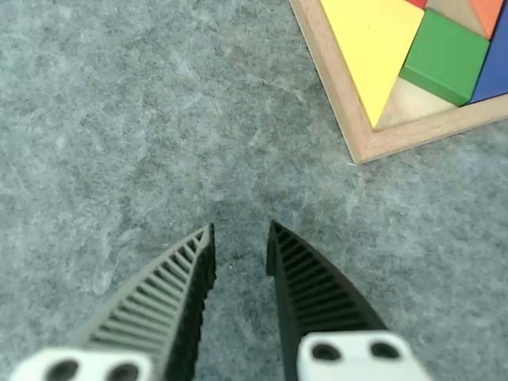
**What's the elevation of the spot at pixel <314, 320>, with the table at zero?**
About 2.5 inches

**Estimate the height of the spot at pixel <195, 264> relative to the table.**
About 1.6 inches

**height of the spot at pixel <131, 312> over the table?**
About 2.3 inches

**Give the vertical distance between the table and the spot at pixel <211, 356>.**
About 0.0 inches

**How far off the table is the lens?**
About 6.0 inches

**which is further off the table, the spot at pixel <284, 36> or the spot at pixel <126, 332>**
The spot at pixel <126, 332>

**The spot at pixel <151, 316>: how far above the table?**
About 2.3 inches

